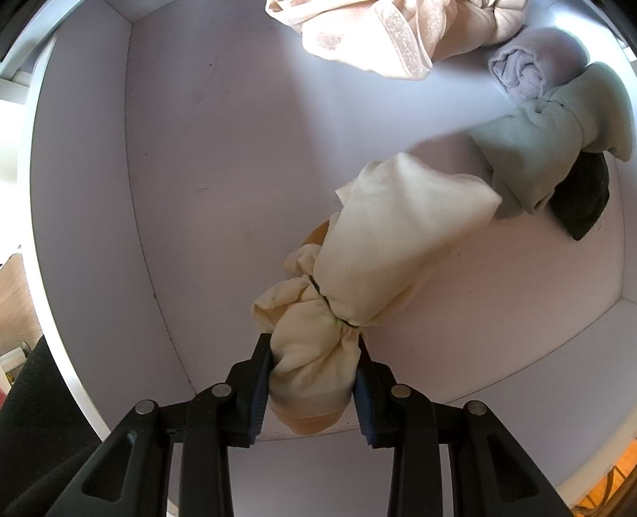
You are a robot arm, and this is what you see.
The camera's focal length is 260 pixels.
Input: Need the closer of the spot at (x=199, y=199) and the spot at (x=428, y=208) to the camera.
Output: It looks like the spot at (x=428, y=208) is nearer.
Input: What's the 3D distance the spot at (x=336, y=407) to the spot at (x=319, y=134)?
Output: Just about 127 mm.
Input: Tell me the distance from the camera to the spot at (x=393, y=254).
Output: It's about 86 mm away.
